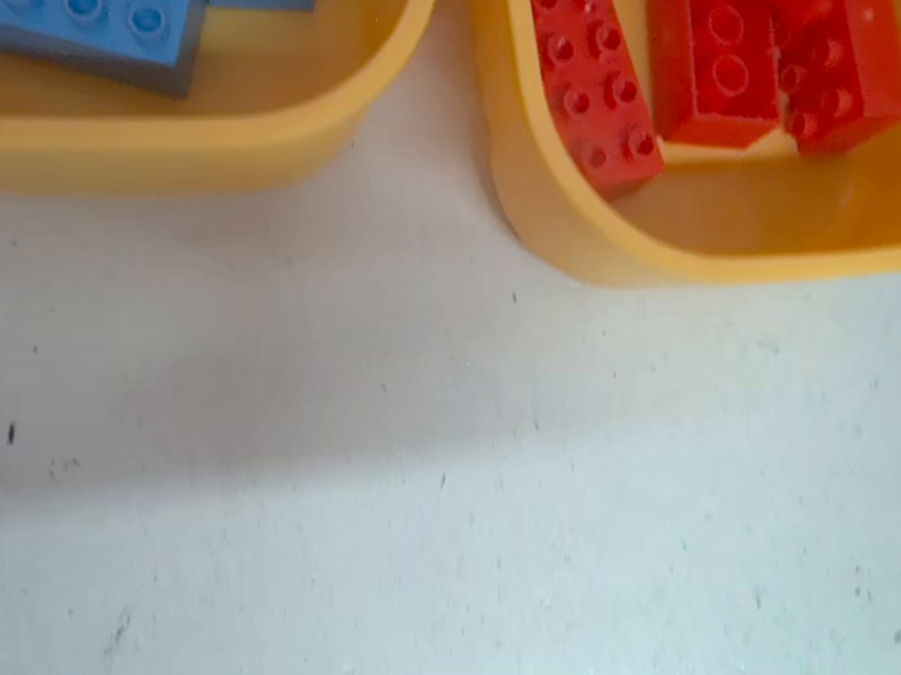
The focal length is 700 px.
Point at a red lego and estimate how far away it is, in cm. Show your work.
Position in the image: (710, 20)
Endpoints: (650, 45), (774, 37)
Size in pixels = √((774 - 650)² + (45 - 37)²) = 124 px
True size ≈ 3.8 cm
Depth = focal length × true size / size in pixels = 700 × 3.8 / 124 = 21.5 cm
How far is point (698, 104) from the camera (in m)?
0.226
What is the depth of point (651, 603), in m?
0.220
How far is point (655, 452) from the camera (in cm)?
22.7
